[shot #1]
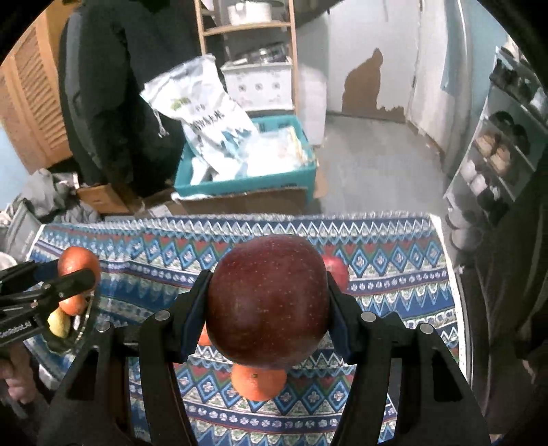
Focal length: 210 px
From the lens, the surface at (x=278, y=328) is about eighty millimetres away.
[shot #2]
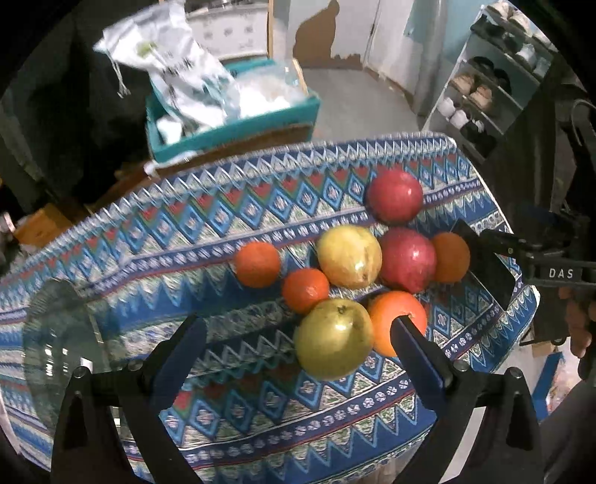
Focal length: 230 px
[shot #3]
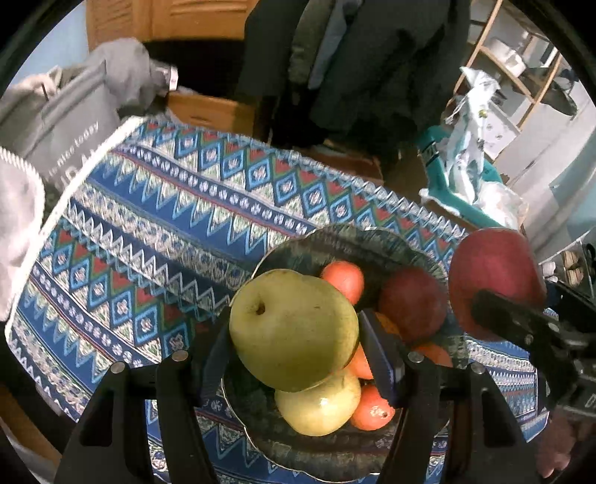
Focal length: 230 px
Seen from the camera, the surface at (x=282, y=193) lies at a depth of two hundred sixty-two millimetres.
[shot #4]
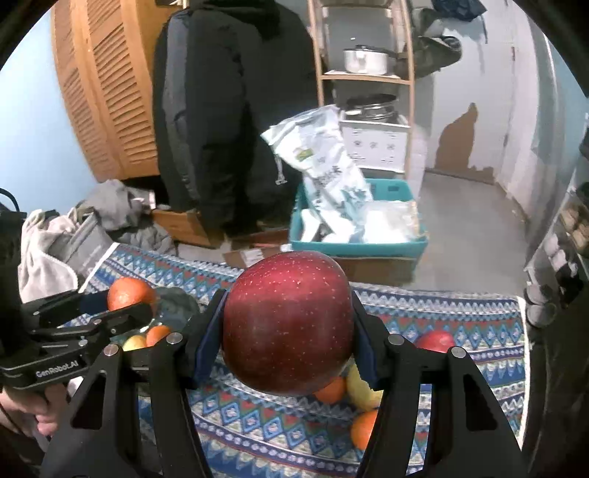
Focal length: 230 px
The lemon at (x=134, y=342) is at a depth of three hundred twenty-four millimetres.
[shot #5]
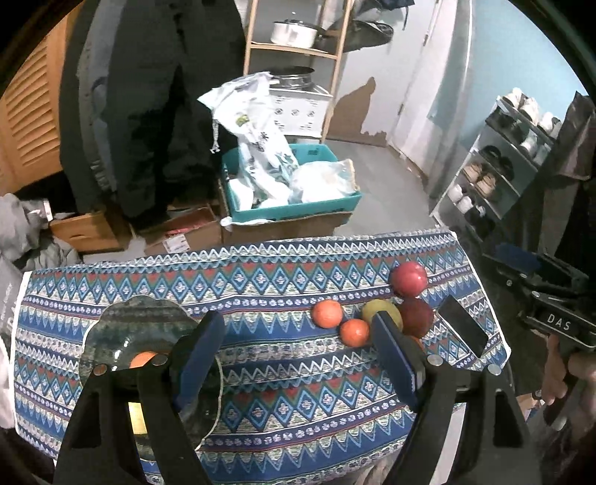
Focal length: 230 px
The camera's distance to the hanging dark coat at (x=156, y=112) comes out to three hundred fifty-three millimetres.
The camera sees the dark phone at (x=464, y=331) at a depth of three hundred seventy-four millimetres.
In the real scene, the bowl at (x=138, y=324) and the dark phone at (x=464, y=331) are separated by six hundred twenty-two millimetres, point to point.
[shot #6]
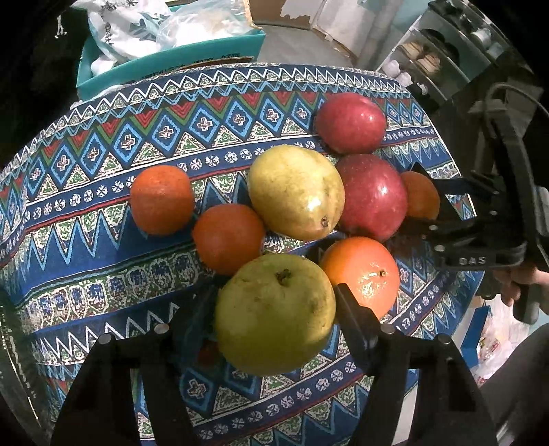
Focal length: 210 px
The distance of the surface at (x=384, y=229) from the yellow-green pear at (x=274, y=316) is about one hundred fifteen millimetres.
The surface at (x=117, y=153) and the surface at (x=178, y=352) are one hundred sixty-six millimetres apart.
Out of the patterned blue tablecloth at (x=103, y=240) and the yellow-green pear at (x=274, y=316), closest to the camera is the yellow-green pear.
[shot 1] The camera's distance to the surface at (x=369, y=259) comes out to three hundred fourteen millimetres.
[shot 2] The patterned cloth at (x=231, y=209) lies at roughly two hundred sixty-one millimetres from the camera.
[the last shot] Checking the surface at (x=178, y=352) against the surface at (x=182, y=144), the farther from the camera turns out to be the surface at (x=182, y=144).
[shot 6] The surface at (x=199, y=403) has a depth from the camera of one hundred six millimetres.
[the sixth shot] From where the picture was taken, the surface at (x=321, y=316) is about eighty-five millimetres away.
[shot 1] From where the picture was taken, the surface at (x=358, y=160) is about one thousand forty-nine millimetres away.
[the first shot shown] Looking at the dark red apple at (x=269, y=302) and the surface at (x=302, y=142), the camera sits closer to the dark red apple at (x=269, y=302).
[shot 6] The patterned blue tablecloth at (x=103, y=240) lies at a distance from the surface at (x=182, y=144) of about one hundred four millimetres.
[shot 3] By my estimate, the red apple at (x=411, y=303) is one hundred seventy-seven millimetres from the camera.
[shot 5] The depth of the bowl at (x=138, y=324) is two hundred eighty-four millimetres.
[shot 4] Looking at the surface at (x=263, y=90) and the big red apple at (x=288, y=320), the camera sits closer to the big red apple at (x=288, y=320).
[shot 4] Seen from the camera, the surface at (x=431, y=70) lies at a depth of four hundred eighty-one millimetres.
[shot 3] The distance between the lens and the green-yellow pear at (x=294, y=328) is eighty-four millimetres.
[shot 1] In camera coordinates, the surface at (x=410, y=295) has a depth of two hundred fifty-nine millimetres.
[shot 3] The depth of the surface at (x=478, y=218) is four hundred six millimetres.
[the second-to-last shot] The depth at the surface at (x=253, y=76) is four hundred thirty millimetres.
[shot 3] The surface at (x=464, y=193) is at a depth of four hundred thirty-five millimetres.
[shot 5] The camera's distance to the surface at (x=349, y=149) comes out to one thousand five hundred seventy-six millimetres.
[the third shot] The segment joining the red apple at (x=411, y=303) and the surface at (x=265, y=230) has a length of one hundred sixty-seven millimetres.
